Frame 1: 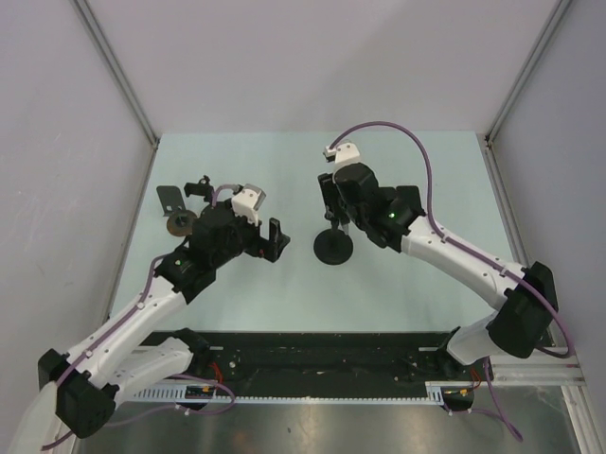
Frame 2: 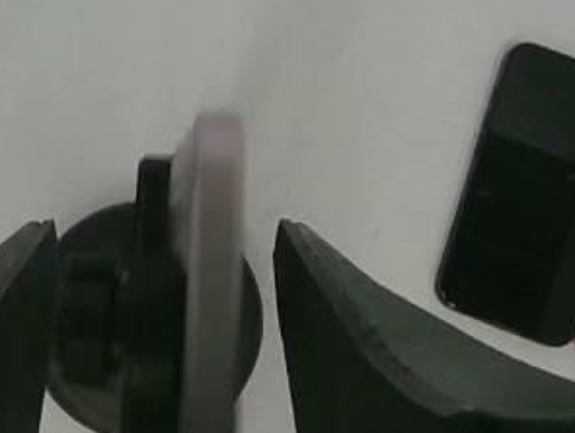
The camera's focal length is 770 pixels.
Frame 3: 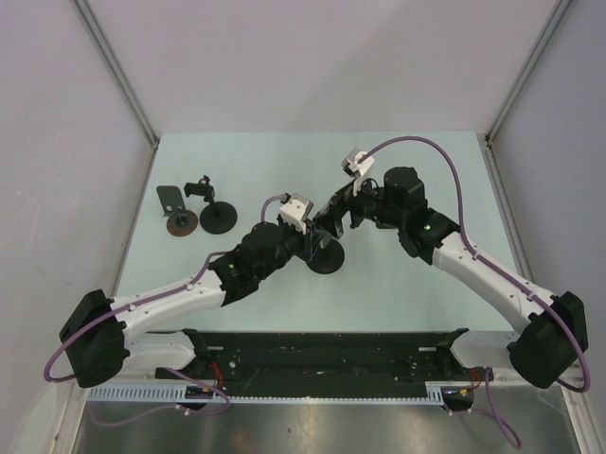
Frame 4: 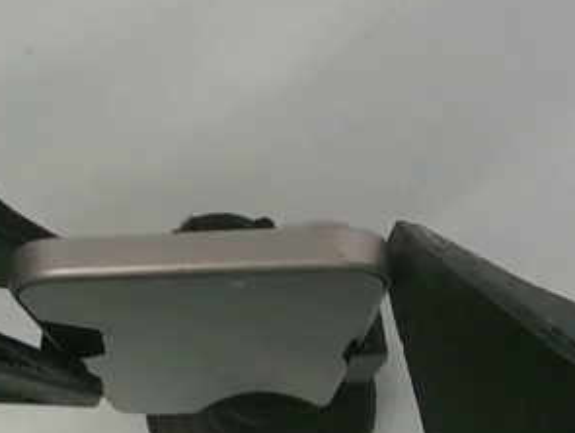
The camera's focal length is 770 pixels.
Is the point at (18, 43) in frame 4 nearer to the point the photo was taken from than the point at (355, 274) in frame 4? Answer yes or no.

no

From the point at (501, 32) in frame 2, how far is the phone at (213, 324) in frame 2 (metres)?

~0.346 m

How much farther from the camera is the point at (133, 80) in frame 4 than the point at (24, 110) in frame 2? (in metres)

0.078 m

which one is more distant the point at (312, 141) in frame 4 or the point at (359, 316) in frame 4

the point at (312, 141) in frame 4

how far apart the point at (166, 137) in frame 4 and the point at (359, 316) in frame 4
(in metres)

~0.297 m

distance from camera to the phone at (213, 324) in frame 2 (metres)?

~0.118 m

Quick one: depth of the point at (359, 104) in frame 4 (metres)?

~0.440 m

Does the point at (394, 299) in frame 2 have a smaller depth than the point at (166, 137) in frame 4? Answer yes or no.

yes

